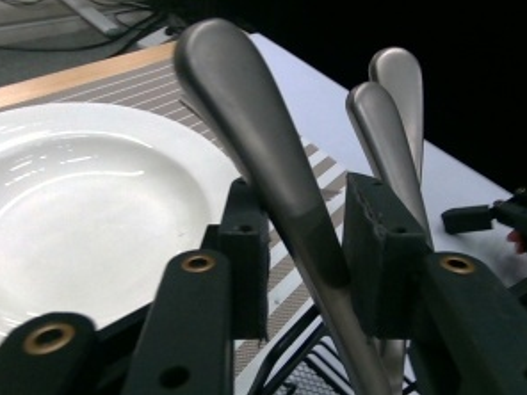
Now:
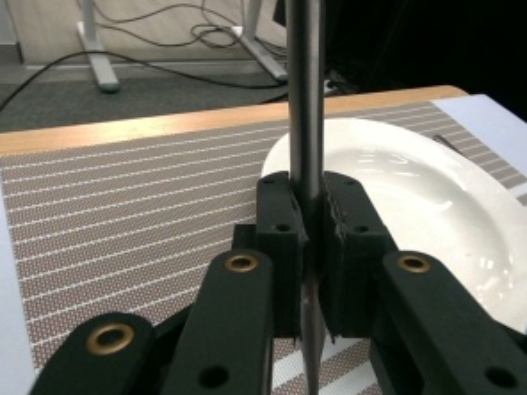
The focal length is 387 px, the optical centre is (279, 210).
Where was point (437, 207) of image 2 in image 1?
[149, 188]
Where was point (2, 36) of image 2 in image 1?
out of view
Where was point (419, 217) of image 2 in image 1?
[131, 204]
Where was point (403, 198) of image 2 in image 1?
[114, 186]
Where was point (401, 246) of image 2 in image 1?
[99, 246]
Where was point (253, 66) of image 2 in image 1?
[76, 23]
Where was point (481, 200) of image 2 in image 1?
[194, 170]
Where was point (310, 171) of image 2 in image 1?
moved
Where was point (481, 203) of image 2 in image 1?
[194, 174]
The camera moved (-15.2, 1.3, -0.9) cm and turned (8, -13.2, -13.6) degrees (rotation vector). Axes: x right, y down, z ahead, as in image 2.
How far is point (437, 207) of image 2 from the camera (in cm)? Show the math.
In image 1: (149, 188)
Lens distortion: small
With the camera's turn undone = (149, 188) rotated by (-8, 13.2, 13.6) degrees = (244, 223)
Disparity in x = 244 − 437 = -193 px
Pixels from centre = 244 − 279 = -35 px
Depth = (focal length × move right − pixels from centre × move ahead) / disparity = (387 × (-15.2) − (-35) × (-0.9)) / (-193) = (-5882.4 − 31.5) / (-193) = -5913.9 / (-193) = 30.6 cm
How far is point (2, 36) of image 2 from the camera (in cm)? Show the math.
In image 1: out of view, so can't triangulate
Depth by eye ≈ 134.4 cm
